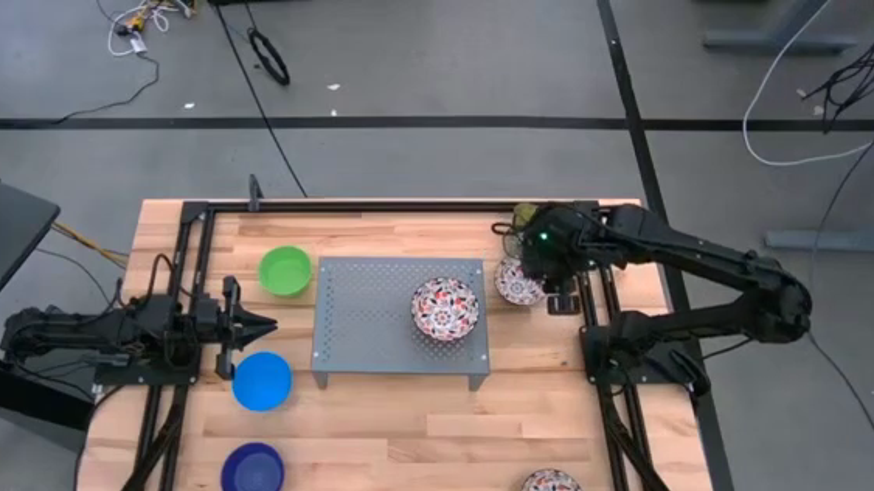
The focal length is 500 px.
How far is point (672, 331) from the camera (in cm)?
83.0
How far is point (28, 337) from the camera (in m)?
0.861
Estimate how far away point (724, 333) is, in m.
0.770
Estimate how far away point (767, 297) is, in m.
0.652
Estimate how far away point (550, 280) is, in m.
0.869
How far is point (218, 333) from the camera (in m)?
0.845
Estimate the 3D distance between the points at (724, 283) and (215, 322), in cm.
75.6
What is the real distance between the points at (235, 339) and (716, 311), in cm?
78.1
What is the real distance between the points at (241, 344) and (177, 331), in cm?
10.8
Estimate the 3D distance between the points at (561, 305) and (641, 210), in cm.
21.0
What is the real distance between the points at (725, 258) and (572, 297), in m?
0.233
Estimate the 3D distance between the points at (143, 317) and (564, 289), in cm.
69.1
